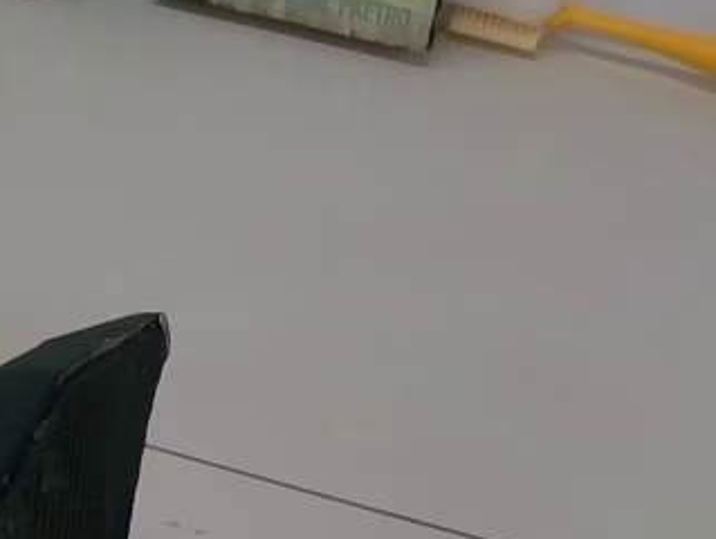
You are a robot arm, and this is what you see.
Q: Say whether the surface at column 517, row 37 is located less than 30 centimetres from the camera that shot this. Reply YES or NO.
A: NO
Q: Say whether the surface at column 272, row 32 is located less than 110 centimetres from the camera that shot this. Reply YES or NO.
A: YES
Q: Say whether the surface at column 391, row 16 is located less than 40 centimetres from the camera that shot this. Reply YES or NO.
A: NO
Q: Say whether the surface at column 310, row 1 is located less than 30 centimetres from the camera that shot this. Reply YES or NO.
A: NO
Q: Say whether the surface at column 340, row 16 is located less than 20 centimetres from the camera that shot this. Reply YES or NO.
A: NO
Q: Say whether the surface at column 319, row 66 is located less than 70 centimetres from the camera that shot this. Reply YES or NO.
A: YES
